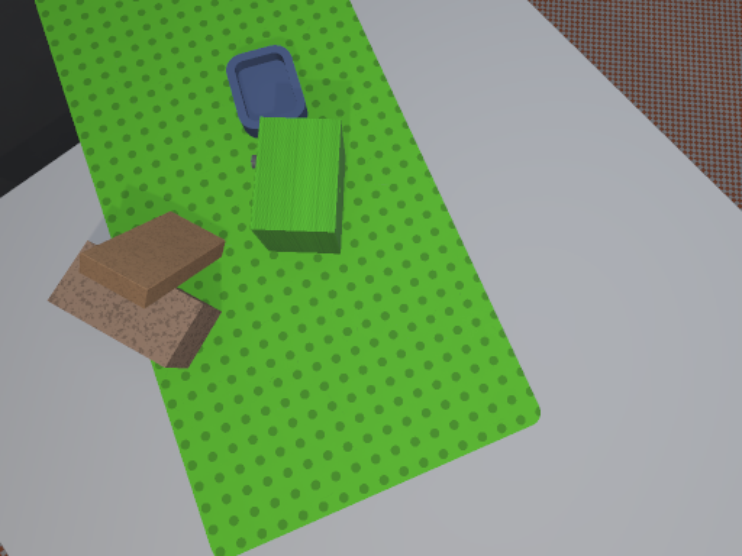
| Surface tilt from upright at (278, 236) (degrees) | 1 |
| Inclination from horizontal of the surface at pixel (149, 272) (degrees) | 49 |
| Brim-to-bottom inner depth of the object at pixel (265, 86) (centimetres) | 1.2 |
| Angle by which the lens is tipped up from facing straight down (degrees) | 11 |
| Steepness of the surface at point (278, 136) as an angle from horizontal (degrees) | 0 |
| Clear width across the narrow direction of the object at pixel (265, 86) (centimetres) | 4.9 |
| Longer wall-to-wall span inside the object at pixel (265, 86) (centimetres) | 6.7 |
